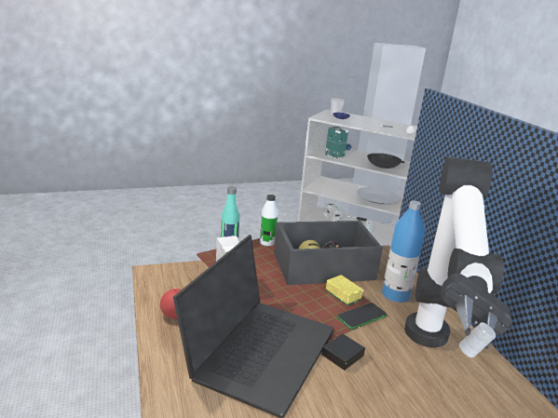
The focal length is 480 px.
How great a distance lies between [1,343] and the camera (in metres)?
2.082

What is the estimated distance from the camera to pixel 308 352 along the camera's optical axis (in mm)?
1197

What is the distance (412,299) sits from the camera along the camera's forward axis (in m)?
1.473

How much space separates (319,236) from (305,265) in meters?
0.213

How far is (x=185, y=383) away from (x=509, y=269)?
869 millimetres

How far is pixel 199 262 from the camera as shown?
1.572 meters

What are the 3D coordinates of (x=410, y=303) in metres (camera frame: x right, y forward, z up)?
(0.400, 1.454, -0.287)

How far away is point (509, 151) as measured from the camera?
1243 millimetres

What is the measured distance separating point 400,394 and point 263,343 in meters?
0.349

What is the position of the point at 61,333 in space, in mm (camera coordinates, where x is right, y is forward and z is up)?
(-968, 2169, -556)

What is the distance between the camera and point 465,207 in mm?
1090

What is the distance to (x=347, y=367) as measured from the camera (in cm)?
117.1

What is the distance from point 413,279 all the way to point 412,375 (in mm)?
342

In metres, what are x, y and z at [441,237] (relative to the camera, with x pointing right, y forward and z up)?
(0.401, 1.181, -0.072)

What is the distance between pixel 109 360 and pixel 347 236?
114.5 centimetres

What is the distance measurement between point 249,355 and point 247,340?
0.055m

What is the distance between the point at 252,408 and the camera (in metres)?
1.039

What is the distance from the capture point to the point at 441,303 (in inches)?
48.46
